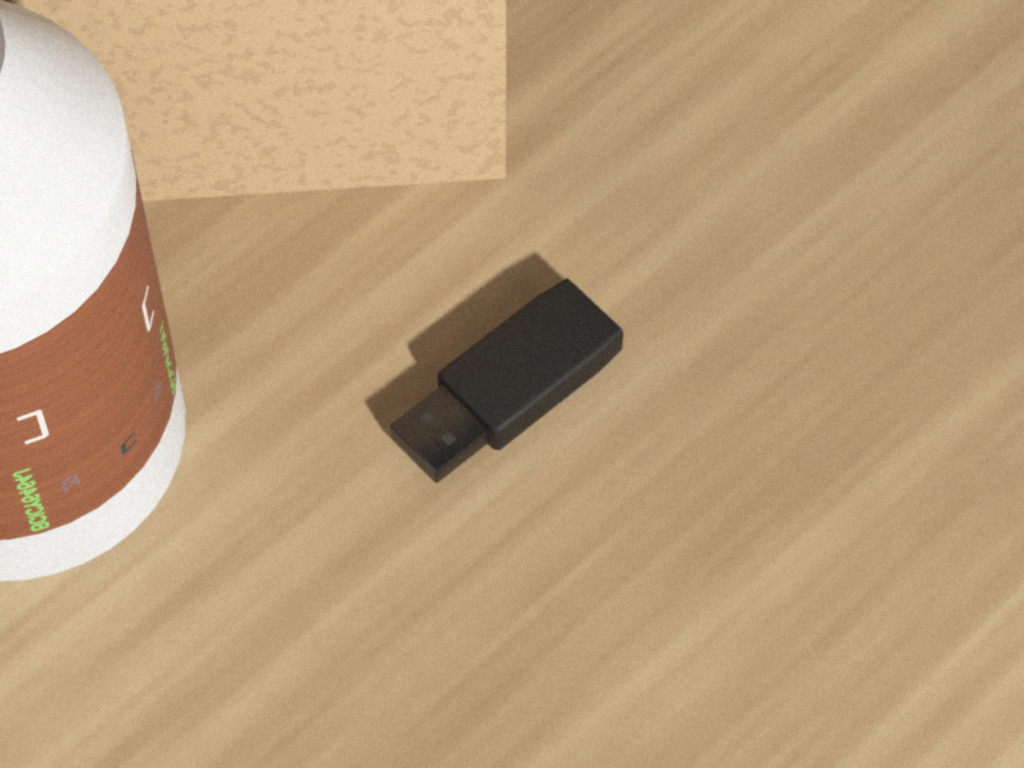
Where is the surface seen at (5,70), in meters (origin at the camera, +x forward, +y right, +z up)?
(0.357, -0.069, 0.042)

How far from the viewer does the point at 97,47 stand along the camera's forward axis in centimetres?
43.0

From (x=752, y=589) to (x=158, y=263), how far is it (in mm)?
119

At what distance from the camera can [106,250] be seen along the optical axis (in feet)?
1.231

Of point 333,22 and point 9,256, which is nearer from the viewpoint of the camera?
point 9,256

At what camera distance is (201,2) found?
0.422 m

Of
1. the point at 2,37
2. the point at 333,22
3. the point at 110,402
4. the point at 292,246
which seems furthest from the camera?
the point at 292,246

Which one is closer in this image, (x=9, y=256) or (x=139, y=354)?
(x=9, y=256)

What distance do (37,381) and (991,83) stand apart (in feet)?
0.637

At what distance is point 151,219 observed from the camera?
0.467 m

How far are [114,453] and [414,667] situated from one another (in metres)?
0.059

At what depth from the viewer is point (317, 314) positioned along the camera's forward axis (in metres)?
0.458

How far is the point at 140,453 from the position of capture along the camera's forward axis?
42.2 cm

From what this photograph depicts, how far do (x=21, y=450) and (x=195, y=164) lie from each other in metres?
0.083

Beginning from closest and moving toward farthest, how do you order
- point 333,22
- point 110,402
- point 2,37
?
point 2,37 → point 110,402 → point 333,22

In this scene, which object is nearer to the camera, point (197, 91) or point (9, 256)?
point (9, 256)

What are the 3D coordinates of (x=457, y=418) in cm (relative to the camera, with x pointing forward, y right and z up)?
(44.1, -0.9, -0.6)

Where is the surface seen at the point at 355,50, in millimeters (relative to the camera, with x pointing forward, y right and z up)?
(436, -26, 55)

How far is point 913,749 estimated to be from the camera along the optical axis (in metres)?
0.418

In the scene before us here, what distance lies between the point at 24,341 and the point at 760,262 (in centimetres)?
14.5

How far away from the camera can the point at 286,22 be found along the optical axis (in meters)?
0.428

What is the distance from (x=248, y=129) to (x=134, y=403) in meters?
0.065

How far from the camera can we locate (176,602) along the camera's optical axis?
430mm
